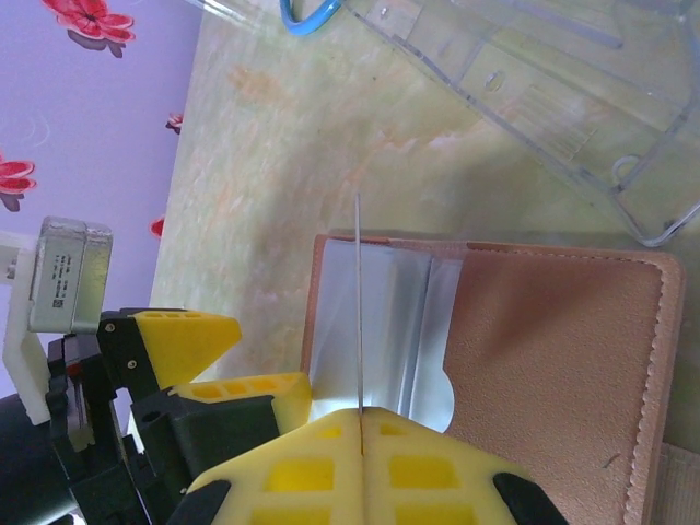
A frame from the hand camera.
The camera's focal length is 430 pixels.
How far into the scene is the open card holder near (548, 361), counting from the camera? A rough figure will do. 12 centimetres
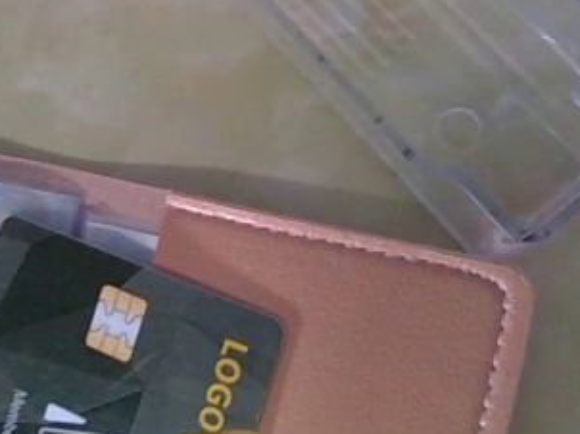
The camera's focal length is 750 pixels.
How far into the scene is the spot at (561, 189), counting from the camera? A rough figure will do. 12 centimetres
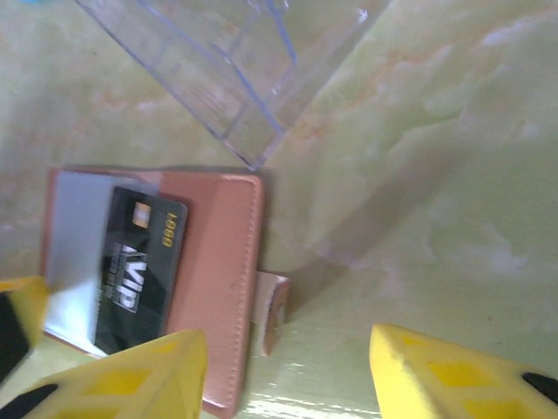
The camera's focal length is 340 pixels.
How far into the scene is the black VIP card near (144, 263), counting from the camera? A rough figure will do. 17 centimetres
